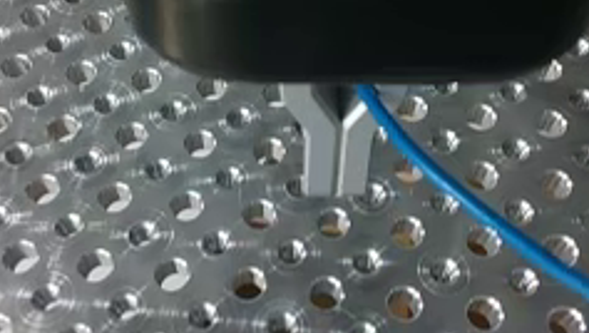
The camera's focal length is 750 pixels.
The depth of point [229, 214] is 20.6 centimetres.
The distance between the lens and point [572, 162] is 21.6 centimetres.
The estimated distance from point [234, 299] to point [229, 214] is 2.4 centimetres.
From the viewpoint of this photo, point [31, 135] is 21.7 centimetres away.
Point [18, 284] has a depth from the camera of 19.5 centimetres.
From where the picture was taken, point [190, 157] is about 21.4 centimetres away.
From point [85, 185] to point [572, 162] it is 13.7 centimetres.
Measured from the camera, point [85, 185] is 20.9 centimetres away.
